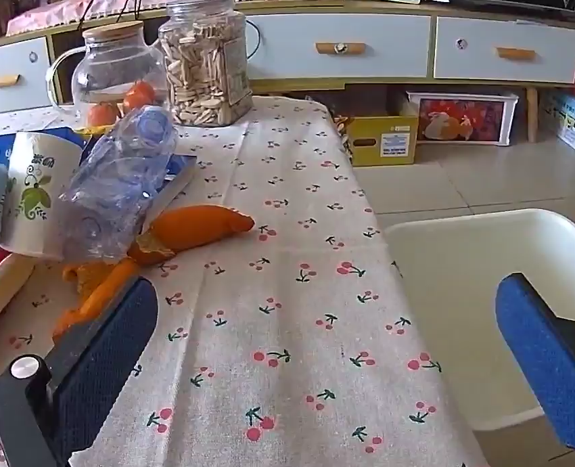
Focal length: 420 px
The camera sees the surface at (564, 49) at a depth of 91.3 cm.
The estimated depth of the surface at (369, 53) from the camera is 96.3 cm.
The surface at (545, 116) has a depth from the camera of 120.5 cm.
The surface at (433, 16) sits 89.9 cm from the camera.
